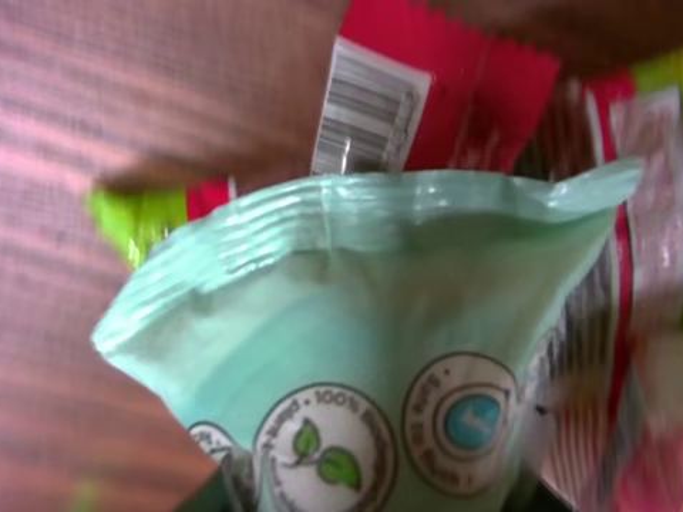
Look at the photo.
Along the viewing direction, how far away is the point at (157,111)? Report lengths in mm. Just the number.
92
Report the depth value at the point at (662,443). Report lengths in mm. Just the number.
77
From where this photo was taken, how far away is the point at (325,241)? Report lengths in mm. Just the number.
80
